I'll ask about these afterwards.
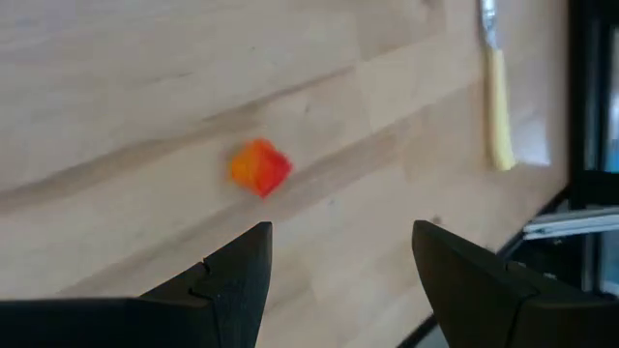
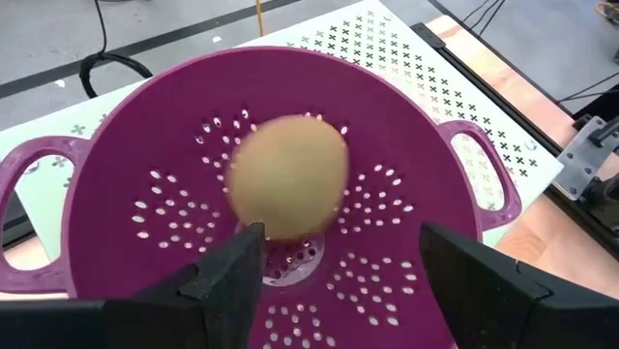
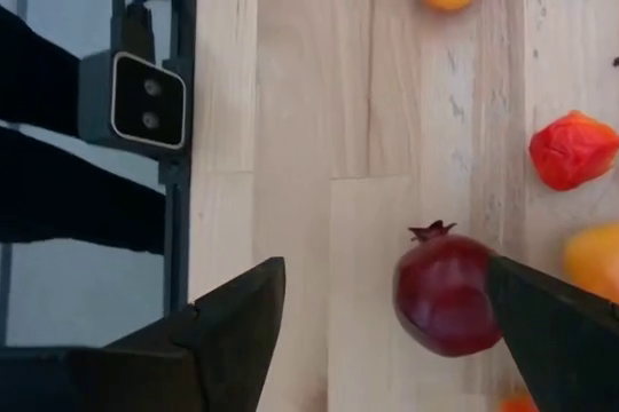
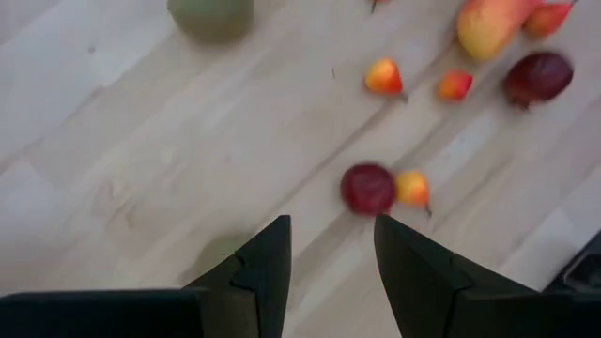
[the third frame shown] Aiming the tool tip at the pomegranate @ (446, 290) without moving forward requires 24 millimeters right and 19 millimeters down.
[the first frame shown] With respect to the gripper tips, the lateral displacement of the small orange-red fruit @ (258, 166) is 36 millimeters left.
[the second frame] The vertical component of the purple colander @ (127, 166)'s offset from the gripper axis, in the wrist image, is 18 millimeters up.
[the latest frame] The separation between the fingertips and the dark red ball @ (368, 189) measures 146 millimeters.
